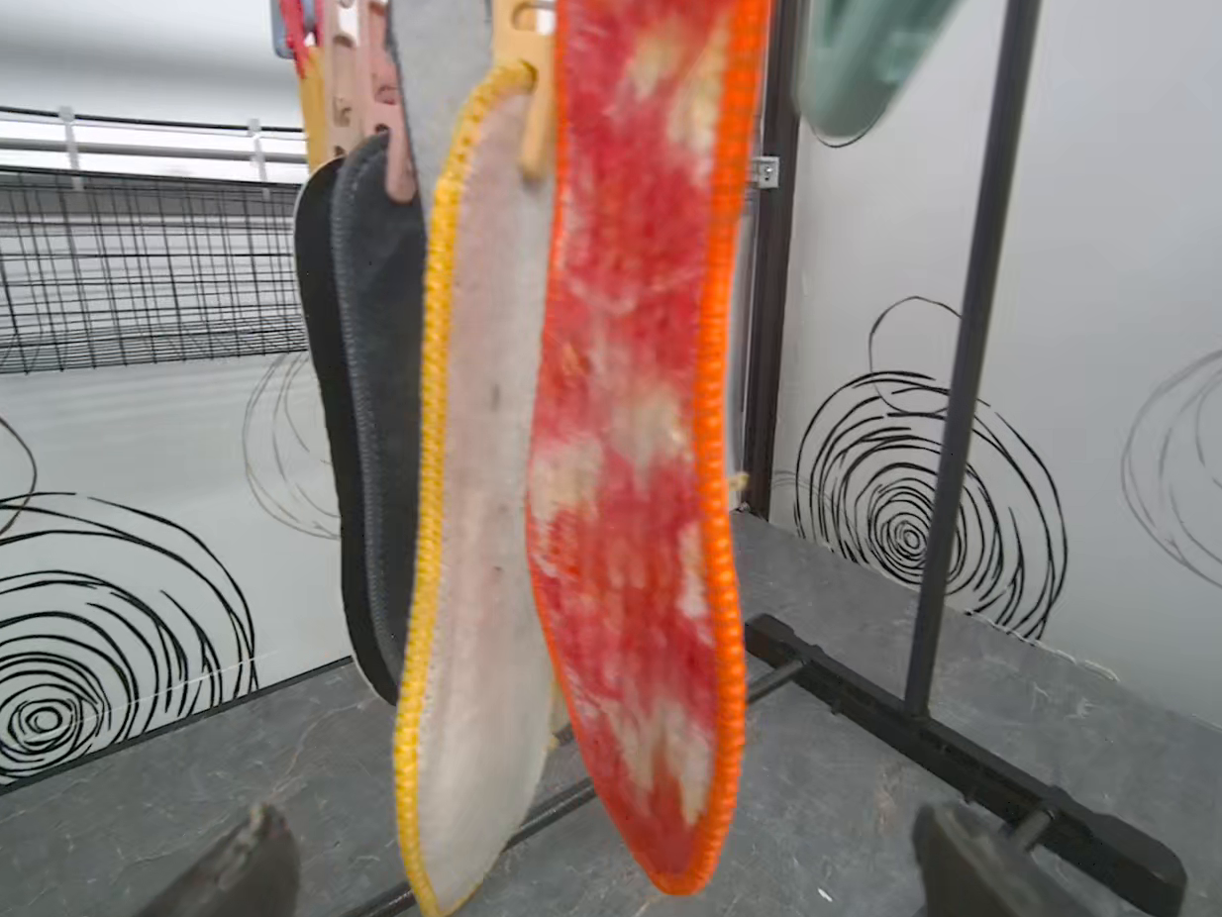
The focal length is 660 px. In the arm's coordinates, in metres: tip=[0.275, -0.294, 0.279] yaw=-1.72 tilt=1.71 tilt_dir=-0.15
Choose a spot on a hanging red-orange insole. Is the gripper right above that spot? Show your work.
Hanging red-orange insole: at (638, 373)
Where the gripper would land: below the picture
Gap right in the picture: about 0.007 m
Gap up in the picture: about 0.071 m
Picture right, in the arm's axes = (cos(yaw), sin(yaw)) = (cos(-1.72), sin(-1.72)) = (-0.149, -0.989)
Picture up, in the arm's axes = (-sin(yaw), cos(yaw)) = (0.989, -0.149)
Move = gap right * picture right + gap up * picture up = 0.007 * (-0.149, -0.989) + 0.071 * (0.989, -0.149) = (0.069, -0.018) m
Goal = tip + move = (0.275, -0.294) + (0.069, -0.018) = (0.344, -0.312) m
Length of the move = sqrt(0.069^2 + (-0.018)^2) = 0.071 m
Lined up (within 0.02 m)? 0.071 >= 0.02, so no
